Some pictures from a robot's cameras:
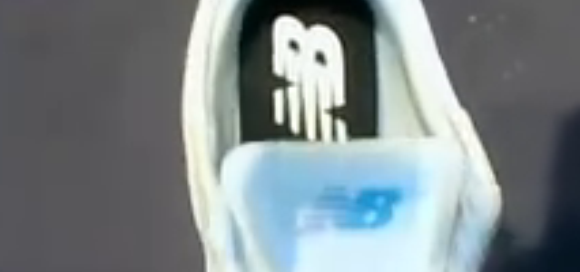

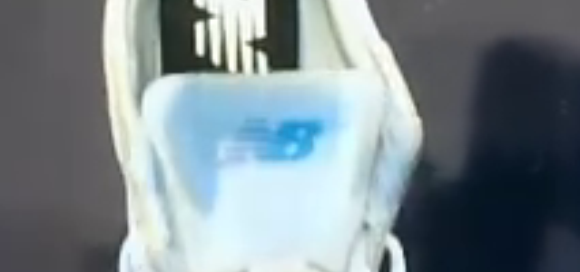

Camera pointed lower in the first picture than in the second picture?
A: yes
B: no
B
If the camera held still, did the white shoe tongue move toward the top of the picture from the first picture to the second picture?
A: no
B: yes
B
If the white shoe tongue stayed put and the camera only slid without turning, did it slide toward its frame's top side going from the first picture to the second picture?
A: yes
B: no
B
